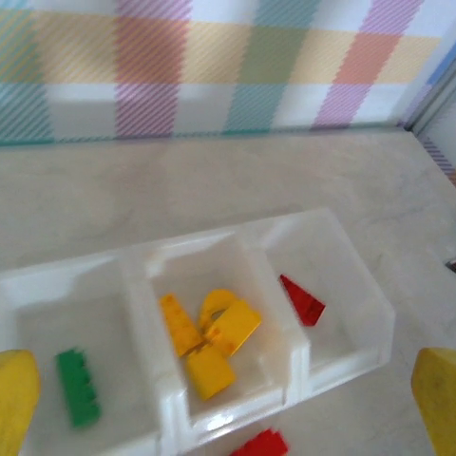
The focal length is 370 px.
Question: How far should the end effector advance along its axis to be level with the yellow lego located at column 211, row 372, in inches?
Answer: The yellow lego located at column 211, row 372: 7.4 inches.

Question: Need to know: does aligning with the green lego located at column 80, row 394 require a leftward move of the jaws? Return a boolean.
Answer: True

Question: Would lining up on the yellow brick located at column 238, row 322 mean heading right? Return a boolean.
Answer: True

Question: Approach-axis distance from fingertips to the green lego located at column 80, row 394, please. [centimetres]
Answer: 15.4 centimetres forward.

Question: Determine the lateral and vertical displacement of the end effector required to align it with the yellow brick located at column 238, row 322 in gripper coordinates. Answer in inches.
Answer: Move the gripper 0.6 inches right and 6.3 inches down.

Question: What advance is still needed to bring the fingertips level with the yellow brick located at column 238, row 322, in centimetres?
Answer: Around 20.8 centimetres forward.

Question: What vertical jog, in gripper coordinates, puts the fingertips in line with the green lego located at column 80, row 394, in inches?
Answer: The up/down offset of the green lego located at column 80, row 394 from the tool axis, in the end effector's frame, is 7.6 inches down.

